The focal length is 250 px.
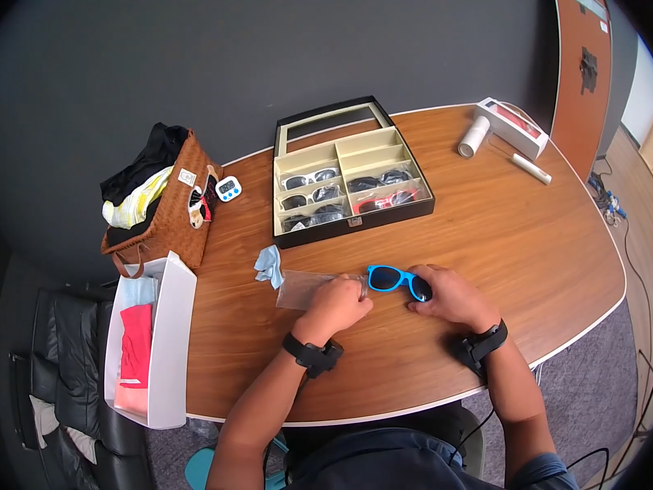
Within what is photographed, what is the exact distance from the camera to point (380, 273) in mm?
467

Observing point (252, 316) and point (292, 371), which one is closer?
point (292, 371)

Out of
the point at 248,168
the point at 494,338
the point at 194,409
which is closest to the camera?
the point at 494,338

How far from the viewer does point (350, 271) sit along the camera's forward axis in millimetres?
474

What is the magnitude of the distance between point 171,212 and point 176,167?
0.129 m

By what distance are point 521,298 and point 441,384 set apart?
0.214 metres

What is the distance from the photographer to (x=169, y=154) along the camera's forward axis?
55.2 cm

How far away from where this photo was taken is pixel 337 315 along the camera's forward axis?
35.6cm

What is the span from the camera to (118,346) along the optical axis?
0.416 metres

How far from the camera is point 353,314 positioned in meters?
0.376

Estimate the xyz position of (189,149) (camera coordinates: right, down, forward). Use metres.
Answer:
(-0.361, -0.253, 0.560)

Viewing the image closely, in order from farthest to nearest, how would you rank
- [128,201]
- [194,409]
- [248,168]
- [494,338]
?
[248,168] → [128,201] → [194,409] → [494,338]

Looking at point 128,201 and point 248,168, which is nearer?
point 128,201

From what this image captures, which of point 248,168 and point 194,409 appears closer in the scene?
point 194,409

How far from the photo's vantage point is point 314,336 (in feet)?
1.099

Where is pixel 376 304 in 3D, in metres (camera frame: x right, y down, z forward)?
(0.090, 0.107, 0.435)

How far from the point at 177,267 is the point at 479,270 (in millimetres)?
621

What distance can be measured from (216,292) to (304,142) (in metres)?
0.478

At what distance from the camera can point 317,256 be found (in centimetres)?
51.1

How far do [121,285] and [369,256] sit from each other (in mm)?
609

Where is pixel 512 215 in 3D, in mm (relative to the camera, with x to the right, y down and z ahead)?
(404, -62, 432)

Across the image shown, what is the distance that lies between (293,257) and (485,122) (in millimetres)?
607

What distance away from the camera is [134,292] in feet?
1.600
